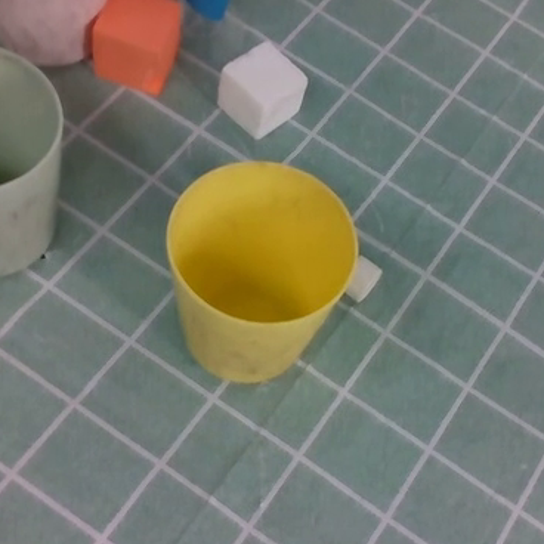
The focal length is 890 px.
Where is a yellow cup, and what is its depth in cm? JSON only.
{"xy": [257, 268], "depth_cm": 43.6}
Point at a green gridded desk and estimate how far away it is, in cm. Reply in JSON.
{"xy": [541, 260], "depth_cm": 49.4}
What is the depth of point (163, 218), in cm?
46.3
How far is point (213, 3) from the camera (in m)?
0.499
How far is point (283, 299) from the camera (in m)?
0.444
